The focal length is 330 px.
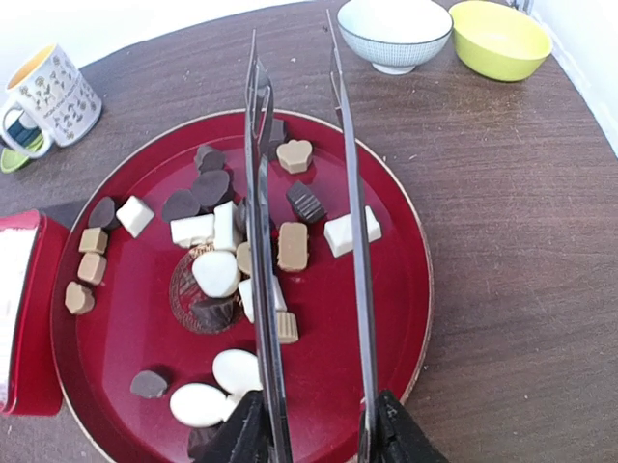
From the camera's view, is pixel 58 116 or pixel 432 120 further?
pixel 58 116

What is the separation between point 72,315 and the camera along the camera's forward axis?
227mm

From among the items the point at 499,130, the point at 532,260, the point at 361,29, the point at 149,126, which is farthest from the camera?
the point at 149,126

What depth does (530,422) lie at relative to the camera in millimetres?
156

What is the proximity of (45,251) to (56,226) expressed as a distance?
28 millimetres

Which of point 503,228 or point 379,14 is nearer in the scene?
point 503,228

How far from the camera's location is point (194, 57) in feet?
1.230

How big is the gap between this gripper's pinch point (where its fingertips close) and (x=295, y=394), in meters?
0.109

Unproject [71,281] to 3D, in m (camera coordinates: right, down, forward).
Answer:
(-0.215, 0.046, 0.235)

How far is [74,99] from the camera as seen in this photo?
30.5cm

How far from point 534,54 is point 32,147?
65.7 cm

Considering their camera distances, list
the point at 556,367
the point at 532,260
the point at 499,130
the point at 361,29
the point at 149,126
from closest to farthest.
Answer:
the point at 556,367
the point at 532,260
the point at 499,130
the point at 361,29
the point at 149,126

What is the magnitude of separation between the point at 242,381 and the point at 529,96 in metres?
0.363

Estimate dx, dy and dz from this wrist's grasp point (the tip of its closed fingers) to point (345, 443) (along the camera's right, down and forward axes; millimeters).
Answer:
(17, 74, 76)

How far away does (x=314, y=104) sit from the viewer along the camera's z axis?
296mm

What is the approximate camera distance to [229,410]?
16.9 cm

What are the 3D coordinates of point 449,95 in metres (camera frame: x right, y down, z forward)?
(0.131, -0.130, 0.281)

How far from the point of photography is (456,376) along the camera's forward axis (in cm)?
18.0

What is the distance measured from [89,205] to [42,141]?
0.724 ft

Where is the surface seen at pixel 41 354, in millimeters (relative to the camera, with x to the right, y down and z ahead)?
(-226, 104, 192)

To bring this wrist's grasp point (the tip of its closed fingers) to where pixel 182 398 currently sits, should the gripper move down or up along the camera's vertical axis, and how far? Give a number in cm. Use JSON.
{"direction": "down", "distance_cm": 5.3}

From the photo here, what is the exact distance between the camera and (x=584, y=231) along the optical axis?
0.669ft

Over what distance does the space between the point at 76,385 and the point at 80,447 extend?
6.1 centimetres

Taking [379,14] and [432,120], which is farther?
[379,14]

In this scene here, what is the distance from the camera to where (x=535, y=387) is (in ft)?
0.541

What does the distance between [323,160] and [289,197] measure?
5.3 centimetres

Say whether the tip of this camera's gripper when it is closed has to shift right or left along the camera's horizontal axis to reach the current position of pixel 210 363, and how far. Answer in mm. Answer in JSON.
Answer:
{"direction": "left", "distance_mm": 71}
